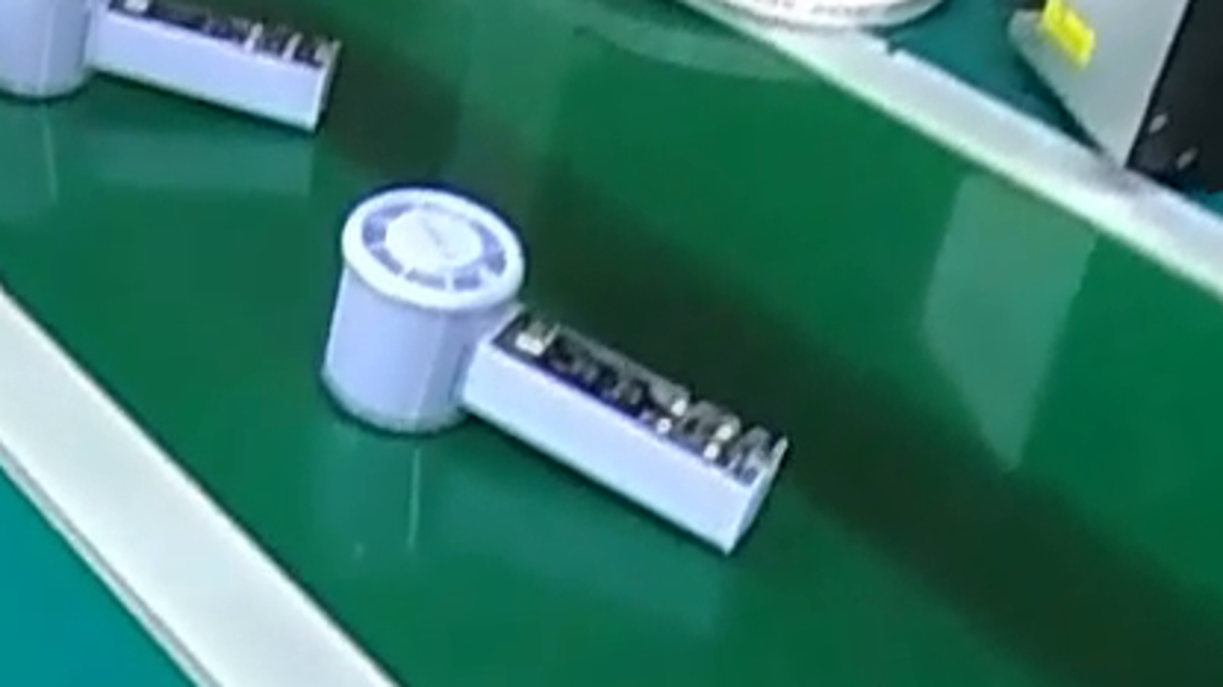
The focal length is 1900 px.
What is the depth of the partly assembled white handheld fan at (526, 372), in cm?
59.9
